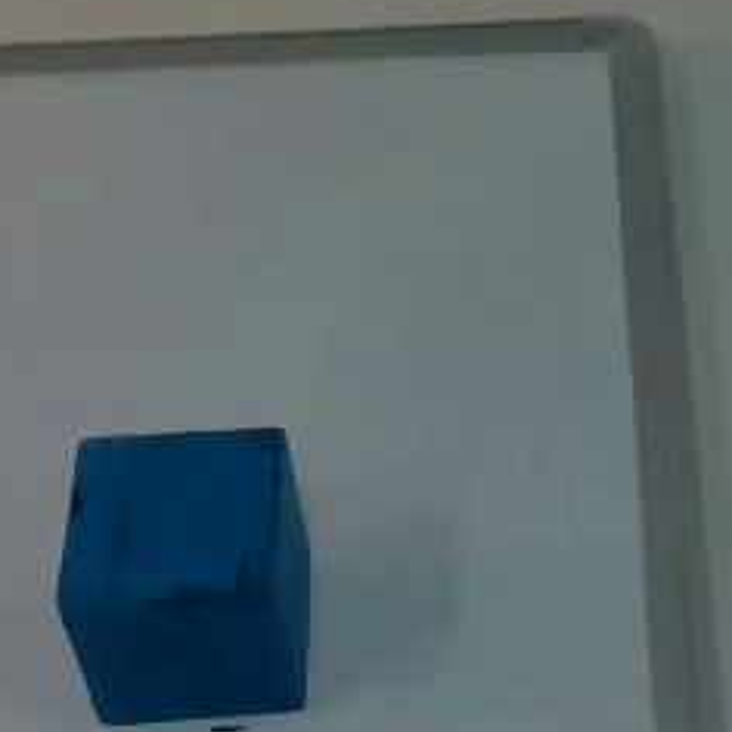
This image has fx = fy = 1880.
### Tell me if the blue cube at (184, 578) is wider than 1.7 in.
Yes.

